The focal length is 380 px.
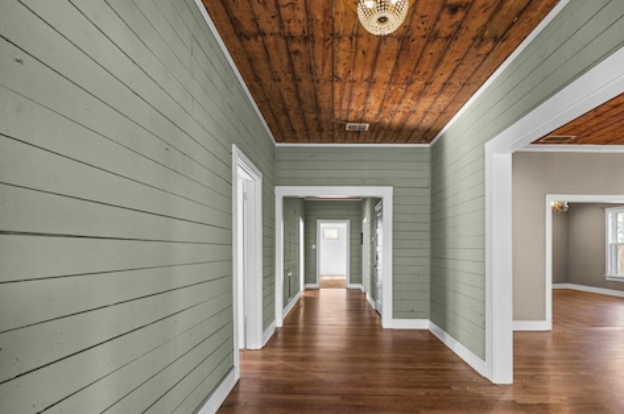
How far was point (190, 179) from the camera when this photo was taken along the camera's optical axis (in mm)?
2274

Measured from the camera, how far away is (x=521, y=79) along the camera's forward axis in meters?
2.83

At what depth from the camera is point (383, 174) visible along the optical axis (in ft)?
18.0

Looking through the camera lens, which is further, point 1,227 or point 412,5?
point 412,5

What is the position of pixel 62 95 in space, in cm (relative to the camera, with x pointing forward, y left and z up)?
(122, 76, 33)

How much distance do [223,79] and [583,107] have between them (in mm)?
2424

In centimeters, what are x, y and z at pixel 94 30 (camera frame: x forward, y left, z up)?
(140, 75, 60)

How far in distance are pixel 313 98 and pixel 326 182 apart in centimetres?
173

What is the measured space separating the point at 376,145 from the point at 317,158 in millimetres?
879

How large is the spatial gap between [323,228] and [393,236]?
883 centimetres

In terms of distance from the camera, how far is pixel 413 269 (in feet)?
17.7

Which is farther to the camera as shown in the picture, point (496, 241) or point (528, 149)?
point (528, 149)

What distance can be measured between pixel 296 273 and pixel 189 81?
6.27 m

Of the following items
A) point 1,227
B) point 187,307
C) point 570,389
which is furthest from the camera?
point 570,389

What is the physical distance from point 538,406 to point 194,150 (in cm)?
307

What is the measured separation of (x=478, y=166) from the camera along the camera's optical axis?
363 centimetres

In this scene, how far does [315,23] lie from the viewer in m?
2.63

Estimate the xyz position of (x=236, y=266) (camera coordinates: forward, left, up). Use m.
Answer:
(3.32, 0.65, -0.54)

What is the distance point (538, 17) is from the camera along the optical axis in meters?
2.48

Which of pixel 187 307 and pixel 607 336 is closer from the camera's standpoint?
pixel 187 307

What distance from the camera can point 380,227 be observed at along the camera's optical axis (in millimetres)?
6161

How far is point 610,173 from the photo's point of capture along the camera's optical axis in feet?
18.2

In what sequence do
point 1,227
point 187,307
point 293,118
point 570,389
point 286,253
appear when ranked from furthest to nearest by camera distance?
point 286,253 → point 293,118 → point 570,389 → point 187,307 → point 1,227
